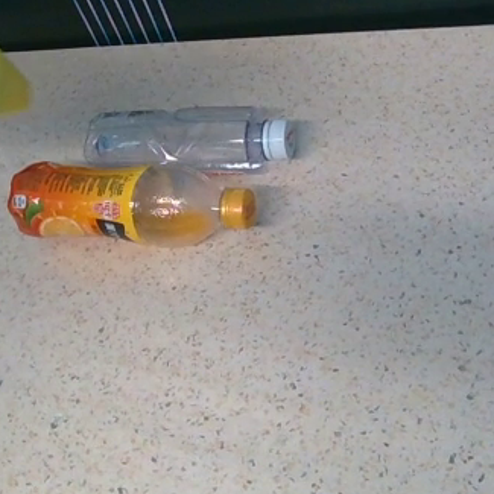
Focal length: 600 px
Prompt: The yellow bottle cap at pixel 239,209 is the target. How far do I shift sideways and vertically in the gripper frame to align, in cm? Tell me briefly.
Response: Shift 1.3 cm to the right and 12.6 cm down.

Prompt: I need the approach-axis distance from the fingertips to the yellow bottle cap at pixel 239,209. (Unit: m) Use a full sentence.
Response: In the pointing direction, the distance still to close between the jaws and the yellow bottle cap at pixel 239,209 is 0.306 m.

